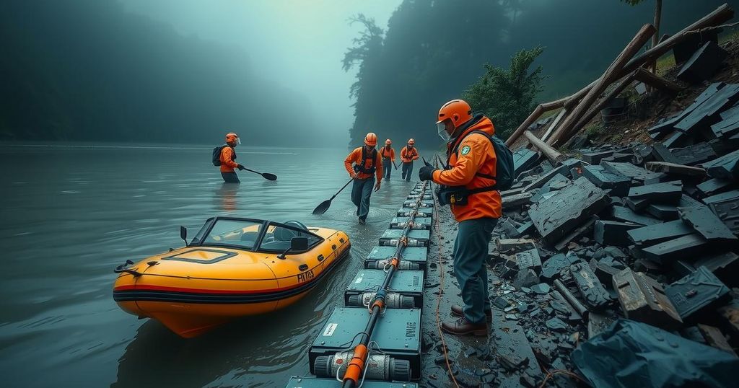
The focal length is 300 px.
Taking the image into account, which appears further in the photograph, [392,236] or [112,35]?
[112,35]

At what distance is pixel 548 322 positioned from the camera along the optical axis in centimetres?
358

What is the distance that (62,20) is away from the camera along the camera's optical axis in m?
60.9

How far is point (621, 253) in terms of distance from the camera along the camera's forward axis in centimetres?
431

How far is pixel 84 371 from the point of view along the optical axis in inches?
123

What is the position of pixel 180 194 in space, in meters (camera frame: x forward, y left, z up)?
(12.26, 7.65, -0.01)

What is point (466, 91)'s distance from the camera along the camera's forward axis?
24.4 metres

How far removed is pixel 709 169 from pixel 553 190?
96.8 inches

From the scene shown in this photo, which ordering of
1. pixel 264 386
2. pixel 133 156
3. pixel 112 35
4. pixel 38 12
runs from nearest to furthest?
pixel 264 386
pixel 133 156
pixel 38 12
pixel 112 35

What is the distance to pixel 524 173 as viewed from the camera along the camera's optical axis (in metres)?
9.80

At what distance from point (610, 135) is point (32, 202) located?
18.5 metres

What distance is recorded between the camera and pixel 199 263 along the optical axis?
3557mm

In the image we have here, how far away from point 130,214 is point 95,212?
1.14 meters

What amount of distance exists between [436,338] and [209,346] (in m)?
2.67

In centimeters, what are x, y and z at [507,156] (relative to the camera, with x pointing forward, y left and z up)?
(326, -148, 40)

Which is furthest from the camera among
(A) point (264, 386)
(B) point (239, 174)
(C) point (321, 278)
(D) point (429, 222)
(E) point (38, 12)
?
(E) point (38, 12)

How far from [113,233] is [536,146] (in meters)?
12.8

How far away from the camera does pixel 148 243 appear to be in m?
6.66

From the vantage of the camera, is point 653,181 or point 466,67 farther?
point 466,67

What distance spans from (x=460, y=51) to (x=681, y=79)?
211 feet

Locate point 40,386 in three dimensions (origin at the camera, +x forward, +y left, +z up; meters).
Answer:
(2.90, 3.15, -1.84)

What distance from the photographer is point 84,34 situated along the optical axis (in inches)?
2499

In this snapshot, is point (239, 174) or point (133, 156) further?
point (133, 156)
